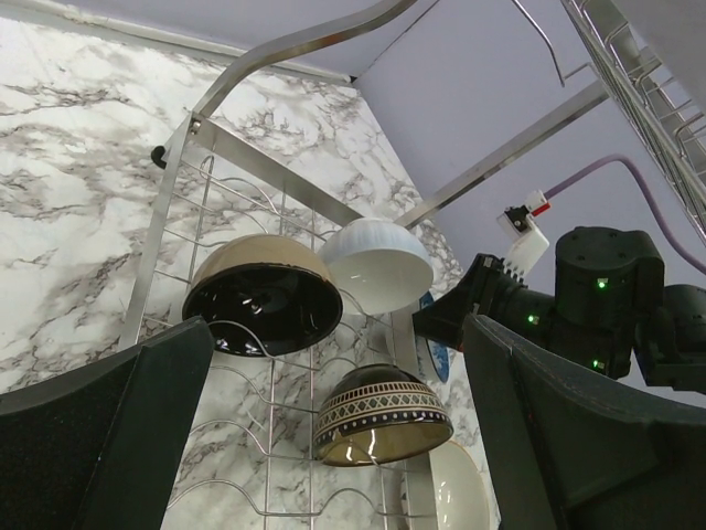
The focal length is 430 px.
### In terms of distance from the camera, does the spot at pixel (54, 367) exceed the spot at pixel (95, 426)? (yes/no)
yes

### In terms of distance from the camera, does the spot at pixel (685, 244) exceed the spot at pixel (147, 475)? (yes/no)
yes

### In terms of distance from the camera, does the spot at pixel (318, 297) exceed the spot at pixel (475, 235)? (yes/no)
no

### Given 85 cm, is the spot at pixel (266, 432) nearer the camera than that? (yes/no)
yes

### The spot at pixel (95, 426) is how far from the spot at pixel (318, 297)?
24.1 cm

